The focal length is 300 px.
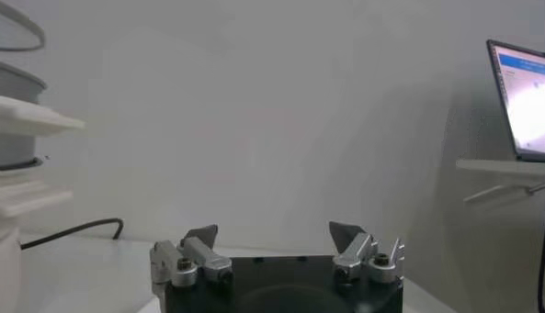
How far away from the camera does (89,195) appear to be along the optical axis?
20.04 inches

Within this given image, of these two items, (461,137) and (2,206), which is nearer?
(2,206)

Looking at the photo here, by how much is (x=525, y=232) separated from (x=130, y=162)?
85.7 cm

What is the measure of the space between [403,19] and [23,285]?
740 millimetres

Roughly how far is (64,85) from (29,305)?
1.136 feet

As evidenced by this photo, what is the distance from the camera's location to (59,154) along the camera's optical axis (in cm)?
49.7

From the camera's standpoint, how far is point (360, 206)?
0.610 metres

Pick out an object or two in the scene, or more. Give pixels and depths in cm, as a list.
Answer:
- laptop (526, 101): 56.4 cm

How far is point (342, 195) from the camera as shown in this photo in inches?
23.66

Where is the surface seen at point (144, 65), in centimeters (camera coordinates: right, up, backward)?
(-21.9, 15.5, -51.6)

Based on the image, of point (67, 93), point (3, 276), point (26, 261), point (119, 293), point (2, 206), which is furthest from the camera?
point (67, 93)

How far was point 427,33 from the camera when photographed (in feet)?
2.049

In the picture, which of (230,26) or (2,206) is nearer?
(2,206)

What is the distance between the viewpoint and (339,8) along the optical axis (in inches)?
22.86

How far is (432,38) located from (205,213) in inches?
22.54

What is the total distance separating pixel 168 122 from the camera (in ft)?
1.732

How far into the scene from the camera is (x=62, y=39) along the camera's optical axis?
48.9 centimetres

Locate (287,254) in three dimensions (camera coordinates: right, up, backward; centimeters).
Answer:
(2.7, -18.6, -56.7)
